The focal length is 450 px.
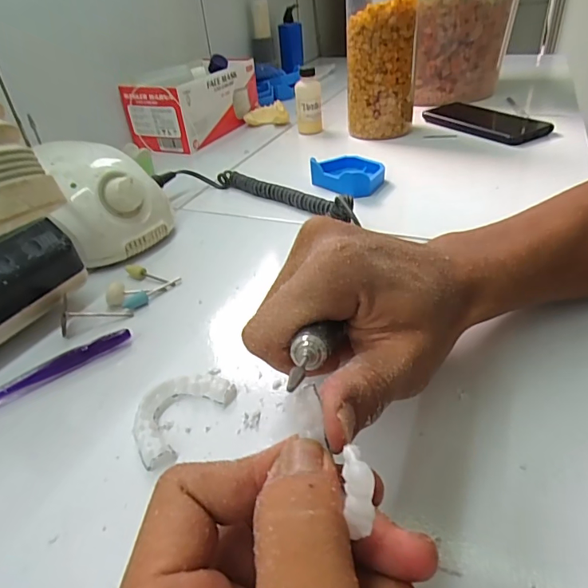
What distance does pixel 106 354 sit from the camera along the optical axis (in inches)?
11.57

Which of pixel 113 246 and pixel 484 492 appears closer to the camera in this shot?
pixel 484 492

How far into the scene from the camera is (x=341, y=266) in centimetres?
18.7

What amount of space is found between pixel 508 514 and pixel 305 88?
576 millimetres

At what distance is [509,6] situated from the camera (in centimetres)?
65.3

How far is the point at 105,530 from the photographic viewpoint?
0.20 meters

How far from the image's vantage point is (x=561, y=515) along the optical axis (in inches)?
7.49

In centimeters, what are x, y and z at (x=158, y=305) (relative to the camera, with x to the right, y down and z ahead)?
(-10.3, 0.9, 34.1)

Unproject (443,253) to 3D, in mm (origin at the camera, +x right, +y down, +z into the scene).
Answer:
(78, -21, 233)

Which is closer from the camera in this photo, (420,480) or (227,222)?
(420,480)

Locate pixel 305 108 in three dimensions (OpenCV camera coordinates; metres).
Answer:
(0.017, -0.262, 0.630)

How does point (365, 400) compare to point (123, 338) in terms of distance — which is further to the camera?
point (123, 338)

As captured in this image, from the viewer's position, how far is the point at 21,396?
0.894 ft

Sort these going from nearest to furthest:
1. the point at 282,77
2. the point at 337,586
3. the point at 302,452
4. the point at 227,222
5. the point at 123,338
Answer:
1. the point at 337,586
2. the point at 302,452
3. the point at 123,338
4. the point at 227,222
5. the point at 282,77

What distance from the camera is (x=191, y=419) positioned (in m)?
0.25

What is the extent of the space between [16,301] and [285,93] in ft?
2.21

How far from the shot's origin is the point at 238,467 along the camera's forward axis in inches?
5.63

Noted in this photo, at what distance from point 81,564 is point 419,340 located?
0.569 ft

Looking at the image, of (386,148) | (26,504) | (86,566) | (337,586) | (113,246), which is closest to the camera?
(337,586)

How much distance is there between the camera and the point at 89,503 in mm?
212

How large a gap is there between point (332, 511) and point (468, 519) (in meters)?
0.11

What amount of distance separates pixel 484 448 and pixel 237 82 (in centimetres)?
64.1

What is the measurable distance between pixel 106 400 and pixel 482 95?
73.3cm
